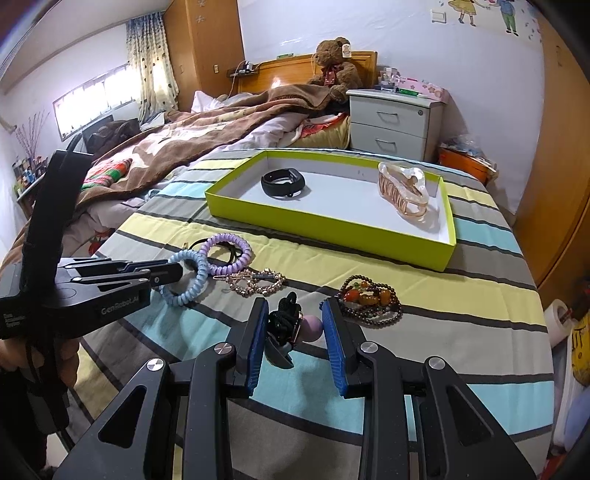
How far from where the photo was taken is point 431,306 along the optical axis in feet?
0.516

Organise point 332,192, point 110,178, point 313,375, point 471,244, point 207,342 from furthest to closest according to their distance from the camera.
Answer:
point 110,178, point 332,192, point 471,244, point 207,342, point 313,375

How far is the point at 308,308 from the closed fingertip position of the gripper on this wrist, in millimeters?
46

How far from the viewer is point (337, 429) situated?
0.340ft

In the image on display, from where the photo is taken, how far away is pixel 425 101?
0.701m

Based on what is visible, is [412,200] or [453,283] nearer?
[453,283]

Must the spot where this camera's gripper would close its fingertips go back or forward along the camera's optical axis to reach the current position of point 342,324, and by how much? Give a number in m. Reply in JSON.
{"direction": "back", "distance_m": 0.036}

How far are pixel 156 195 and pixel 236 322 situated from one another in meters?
0.321

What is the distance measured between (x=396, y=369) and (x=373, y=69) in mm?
1517

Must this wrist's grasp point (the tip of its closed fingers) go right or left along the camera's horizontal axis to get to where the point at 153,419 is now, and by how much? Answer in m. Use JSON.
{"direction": "left", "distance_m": 0.041}

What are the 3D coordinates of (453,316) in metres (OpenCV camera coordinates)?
(0.131, 0.056, 0.146)

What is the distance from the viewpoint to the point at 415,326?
0.148 m

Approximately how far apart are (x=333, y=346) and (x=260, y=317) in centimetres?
3.6

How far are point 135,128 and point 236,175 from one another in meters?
2.492

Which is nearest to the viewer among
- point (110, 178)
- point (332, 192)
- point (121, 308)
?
point (121, 308)

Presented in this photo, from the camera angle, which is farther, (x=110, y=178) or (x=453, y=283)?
(x=110, y=178)

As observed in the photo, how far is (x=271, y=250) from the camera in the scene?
22.3 cm

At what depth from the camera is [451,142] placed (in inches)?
37.44

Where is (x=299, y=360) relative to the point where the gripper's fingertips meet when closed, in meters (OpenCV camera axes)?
(0.003, 0.040, 0.013)

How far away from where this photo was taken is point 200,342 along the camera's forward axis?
0.510ft

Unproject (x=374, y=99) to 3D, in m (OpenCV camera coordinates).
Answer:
(0.361, -0.666, 0.811)

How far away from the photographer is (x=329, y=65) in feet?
3.138

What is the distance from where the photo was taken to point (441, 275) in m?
0.178

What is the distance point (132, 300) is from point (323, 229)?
0.555ft

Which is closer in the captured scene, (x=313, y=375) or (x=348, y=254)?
(x=313, y=375)

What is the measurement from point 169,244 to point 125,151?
1647 millimetres

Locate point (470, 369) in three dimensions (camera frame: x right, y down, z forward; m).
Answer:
(0.131, 0.090, 0.111)
